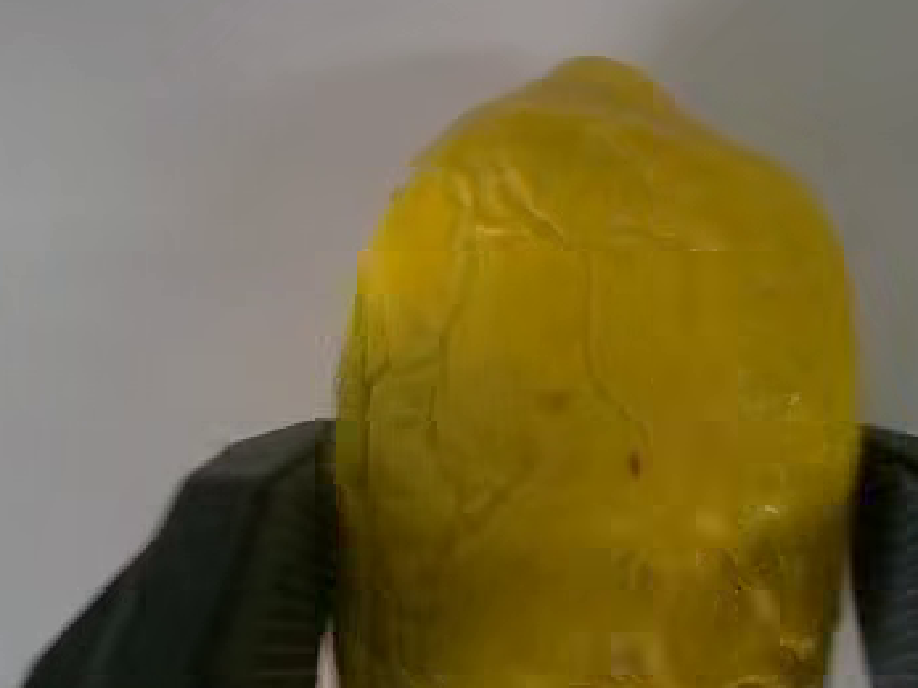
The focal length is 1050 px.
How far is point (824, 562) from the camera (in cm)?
8.1
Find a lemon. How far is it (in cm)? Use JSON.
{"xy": [599, 437], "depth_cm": 7.5}
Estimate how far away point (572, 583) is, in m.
0.076
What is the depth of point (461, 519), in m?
0.078
